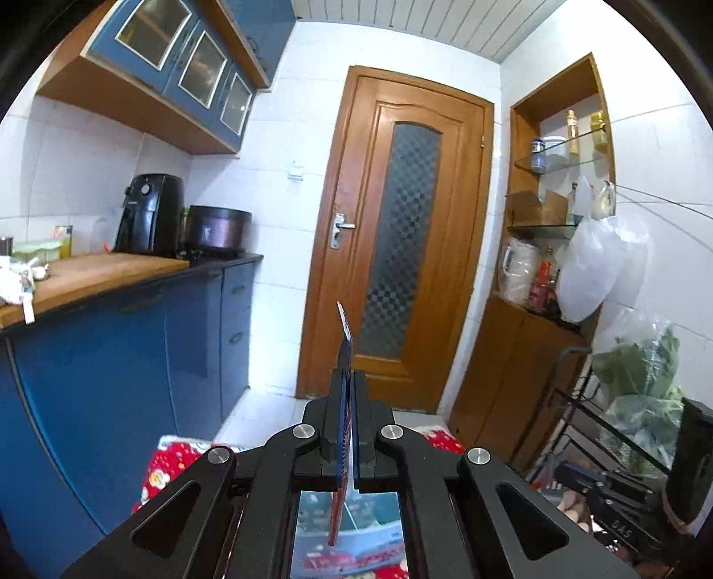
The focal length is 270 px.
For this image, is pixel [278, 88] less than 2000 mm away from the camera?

yes

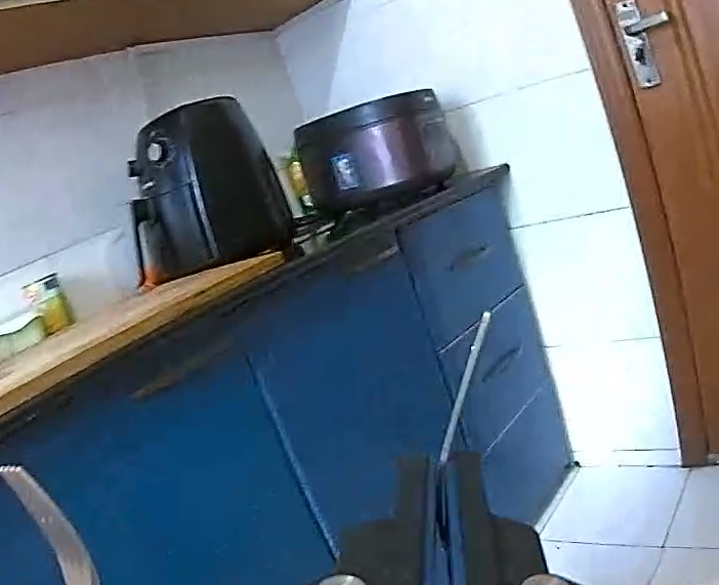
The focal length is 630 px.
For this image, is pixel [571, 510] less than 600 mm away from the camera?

no

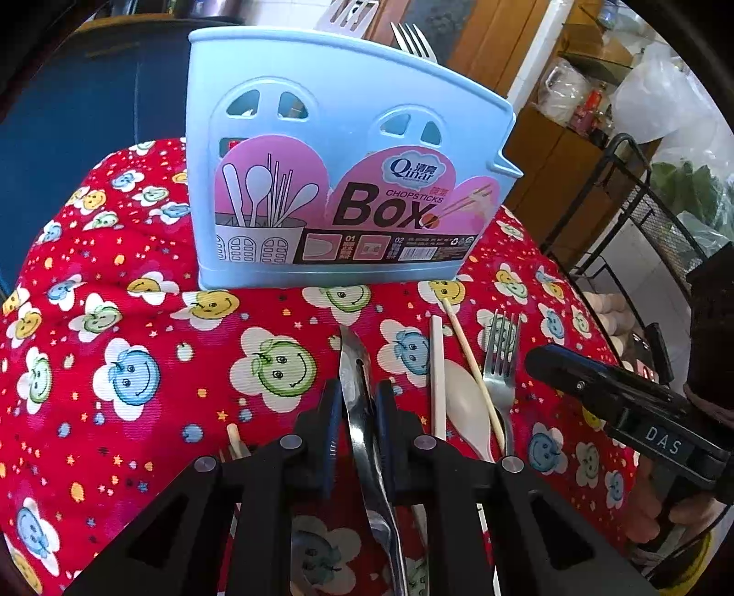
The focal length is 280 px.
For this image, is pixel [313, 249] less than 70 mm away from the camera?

no

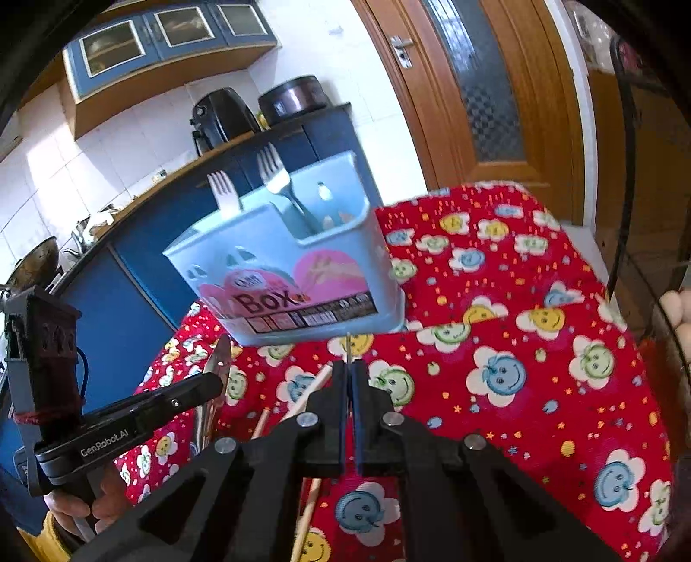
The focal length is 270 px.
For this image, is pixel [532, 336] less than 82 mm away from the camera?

no

